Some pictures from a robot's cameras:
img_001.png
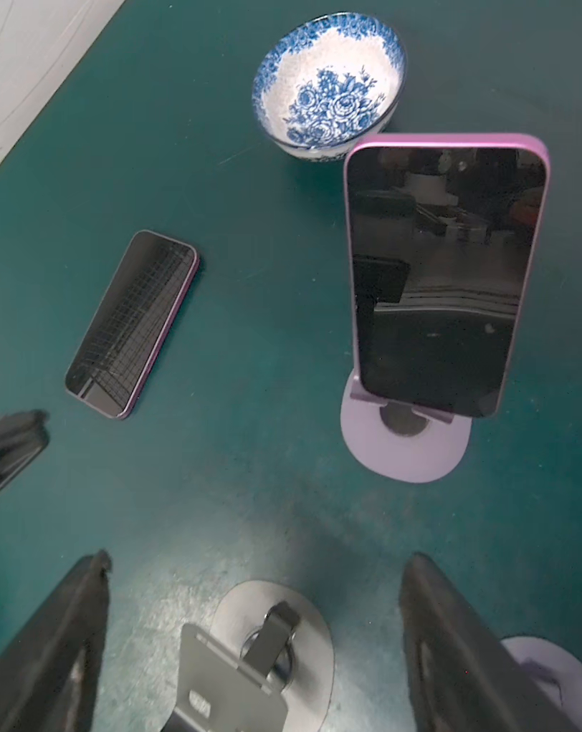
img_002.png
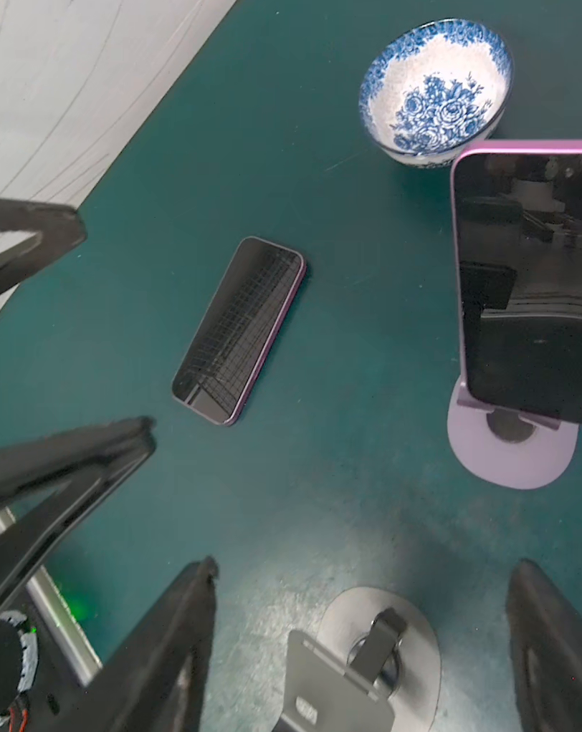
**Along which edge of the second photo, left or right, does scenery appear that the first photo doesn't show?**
Left.

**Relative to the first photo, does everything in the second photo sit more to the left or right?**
Right.

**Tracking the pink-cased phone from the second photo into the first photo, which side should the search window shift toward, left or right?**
Left.

